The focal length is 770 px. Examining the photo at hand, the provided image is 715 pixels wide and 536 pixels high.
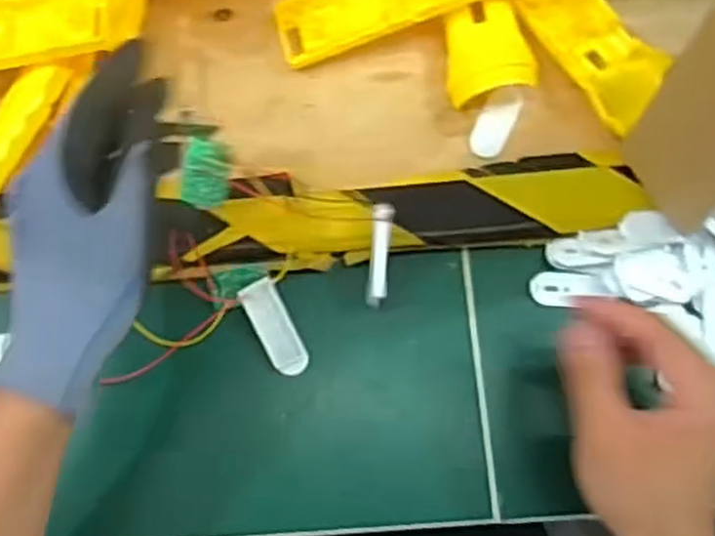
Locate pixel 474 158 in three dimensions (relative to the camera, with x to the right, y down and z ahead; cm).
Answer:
(6.7, -6.3, 47.7)

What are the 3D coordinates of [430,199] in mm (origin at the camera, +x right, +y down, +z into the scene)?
(41, -39, 474)

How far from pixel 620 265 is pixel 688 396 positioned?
0.359ft

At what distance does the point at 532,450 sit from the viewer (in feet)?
1.55

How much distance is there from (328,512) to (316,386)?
0.07 meters

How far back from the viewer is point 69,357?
33.0 cm

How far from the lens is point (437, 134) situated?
48.4 centimetres

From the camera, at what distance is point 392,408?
45.0 centimetres

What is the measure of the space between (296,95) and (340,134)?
0.04 metres

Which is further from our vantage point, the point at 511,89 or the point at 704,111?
the point at 511,89

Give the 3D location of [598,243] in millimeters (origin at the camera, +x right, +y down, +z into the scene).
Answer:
(137, -12, 469)

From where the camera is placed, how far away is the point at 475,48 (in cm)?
47.6

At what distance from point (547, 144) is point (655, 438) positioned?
18.9 centimetres

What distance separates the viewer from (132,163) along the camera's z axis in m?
0.35

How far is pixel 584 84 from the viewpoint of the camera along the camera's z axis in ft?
1.57

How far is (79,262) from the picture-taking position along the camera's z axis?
1.102 feet

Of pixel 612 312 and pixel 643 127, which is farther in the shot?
pixel 643 127

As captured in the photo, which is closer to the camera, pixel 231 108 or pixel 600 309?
pixel 600 309

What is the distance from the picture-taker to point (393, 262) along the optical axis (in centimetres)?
47.1

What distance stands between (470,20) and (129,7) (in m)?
0.20

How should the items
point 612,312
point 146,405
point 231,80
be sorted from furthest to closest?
1. point 231,80
2. point 146,405
3. point 612,312

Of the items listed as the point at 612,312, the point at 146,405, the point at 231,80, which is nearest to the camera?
the point at 612,312

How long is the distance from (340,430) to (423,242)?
0.397 ft
